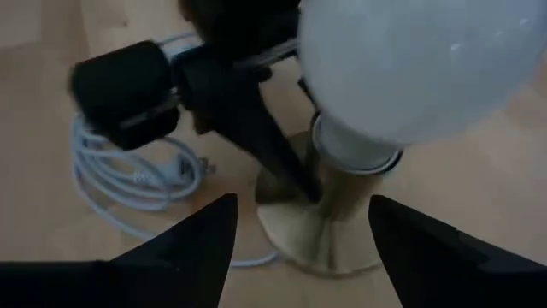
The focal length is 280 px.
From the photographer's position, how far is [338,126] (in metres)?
0.10

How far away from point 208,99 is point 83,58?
217mm

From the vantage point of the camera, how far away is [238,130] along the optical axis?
0.443ft

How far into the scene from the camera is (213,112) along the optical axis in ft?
0.42

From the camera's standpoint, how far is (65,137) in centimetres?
21.4

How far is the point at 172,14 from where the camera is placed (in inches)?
11.61

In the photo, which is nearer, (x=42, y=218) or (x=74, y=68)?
(x=74, y=68)

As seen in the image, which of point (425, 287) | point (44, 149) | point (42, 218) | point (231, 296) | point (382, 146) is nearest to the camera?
point (425, 287)

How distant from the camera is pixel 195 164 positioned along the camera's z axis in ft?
0.63

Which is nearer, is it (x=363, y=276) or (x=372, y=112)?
(x=372, y=112)

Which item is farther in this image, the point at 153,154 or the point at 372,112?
the point at 153,154

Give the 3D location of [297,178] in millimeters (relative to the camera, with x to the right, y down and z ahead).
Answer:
(12, 11, 142)

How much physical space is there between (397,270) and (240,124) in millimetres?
87

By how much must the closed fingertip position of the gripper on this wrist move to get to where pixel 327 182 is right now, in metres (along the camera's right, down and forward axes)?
(0.016, -0.005, 0.029)

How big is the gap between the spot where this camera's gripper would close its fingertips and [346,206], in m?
0.06

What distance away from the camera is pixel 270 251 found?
17.3 centimetres

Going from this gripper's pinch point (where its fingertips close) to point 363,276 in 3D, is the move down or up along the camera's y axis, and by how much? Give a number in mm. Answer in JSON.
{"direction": "down", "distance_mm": 53}

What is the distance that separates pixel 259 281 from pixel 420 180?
12.9 centimetres

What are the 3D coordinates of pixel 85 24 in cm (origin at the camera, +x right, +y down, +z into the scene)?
(-19.5, -13.6, 28.5)

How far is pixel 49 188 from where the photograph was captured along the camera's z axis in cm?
19.2

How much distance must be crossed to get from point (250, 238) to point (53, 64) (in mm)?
247

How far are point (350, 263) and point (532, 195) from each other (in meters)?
0.14

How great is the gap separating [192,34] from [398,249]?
0.27 meters

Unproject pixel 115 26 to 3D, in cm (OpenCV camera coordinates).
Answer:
(-16.4, -13.4, 28.5)

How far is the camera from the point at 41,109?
22.9 centimetres

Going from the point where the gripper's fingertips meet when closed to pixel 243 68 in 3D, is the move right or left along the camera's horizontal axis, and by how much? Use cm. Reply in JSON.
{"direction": "left", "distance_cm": 2.6}

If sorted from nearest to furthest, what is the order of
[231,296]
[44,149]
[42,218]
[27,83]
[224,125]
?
[224,125], [231,296], [42,218], [44,149], [27,83]
